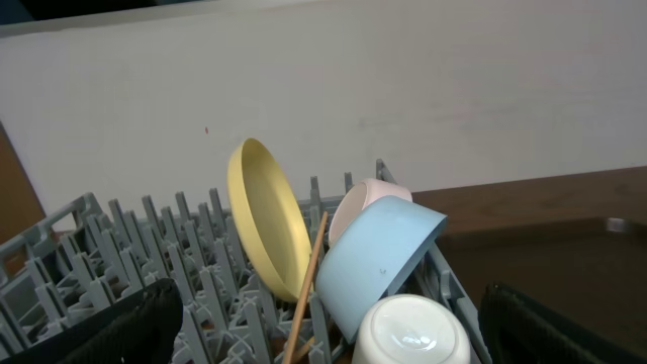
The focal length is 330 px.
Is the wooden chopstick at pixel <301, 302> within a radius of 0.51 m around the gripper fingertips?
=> yes
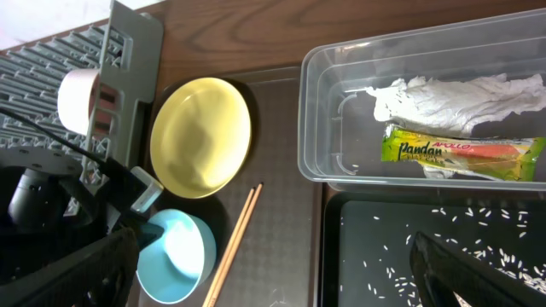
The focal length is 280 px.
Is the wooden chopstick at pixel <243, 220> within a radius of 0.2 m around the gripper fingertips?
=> no
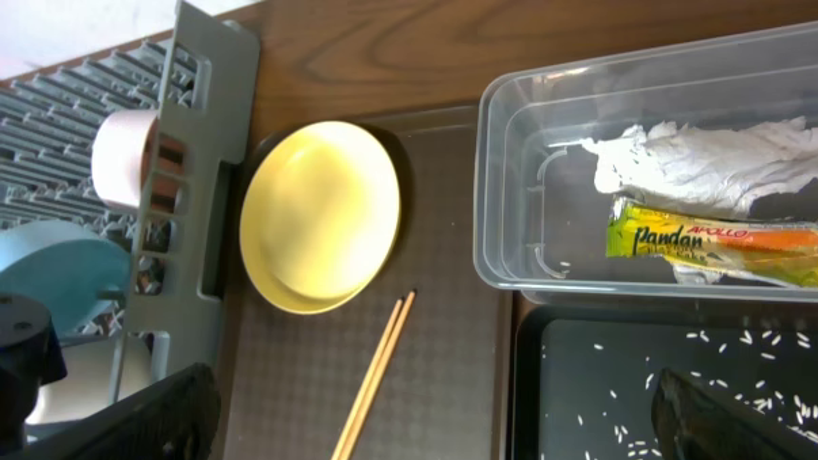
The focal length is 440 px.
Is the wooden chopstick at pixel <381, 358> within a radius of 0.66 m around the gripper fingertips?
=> yes
